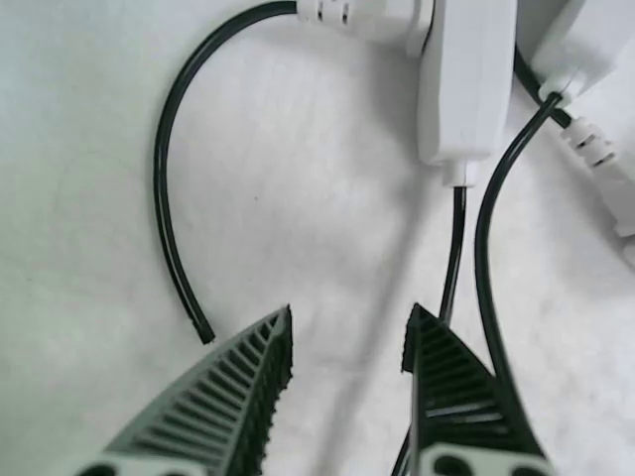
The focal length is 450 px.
Q: I want to know how far the point at (305,95) is from the camera. Answer in a sentence.
A: The distance between the camera and the point at (305,95) comes out to 150 millimetres.
Q: Which one is more in the foreground, the point at (627,390) or the white block seen at (466,80)? Answer in a sentence.
A: For the point at (627,390) versus the white block seen at (466,80), closer to the camera is the white block seen at (466,80).
Q: What is the distance between the camera and the point at (96,173)? Answer in a sentence.
A: The depth at the point at (96,173) is 156 millimetres.
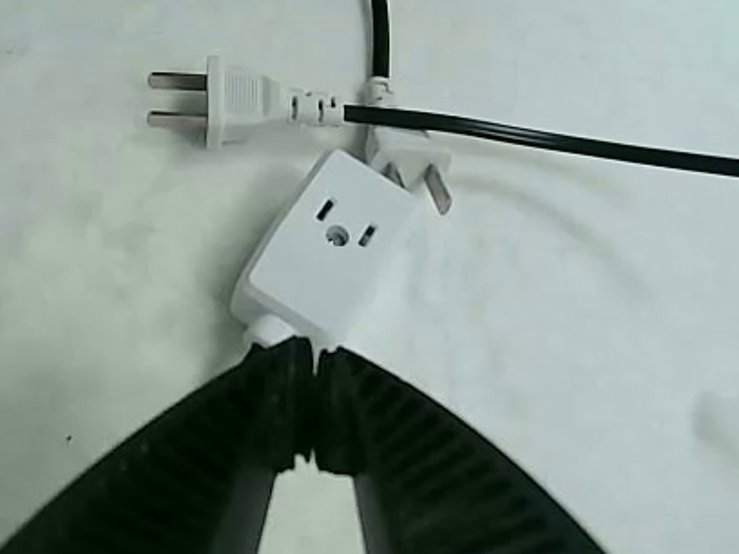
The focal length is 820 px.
Q: I want to know how far the loose plug seen at (230,104) is from the camera. Answer in a sentence.
A: The distance between the camera and the loose plug seen at (230,104) comes out to 223 millimetres.
Q: What is the distance between the camera and the held socket seen at (326,238)? Answer in a sentence.
A: The depth at the held socket seen at (326,238) is 220 millimetres.
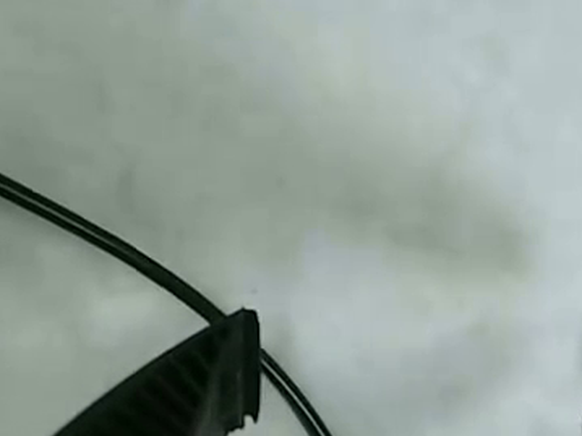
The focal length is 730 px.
Q: I want to know how far the point at (124,243) is from the camera. Answer in a sentence.
A: The distance between the camera and the point at (124,243) comes out to 158 millimetres.
Q: What is the distance between the camera and the point at (132,294)? Answer in a sentence.
A: The depth at the point at (132,294) is 168 millimetres.
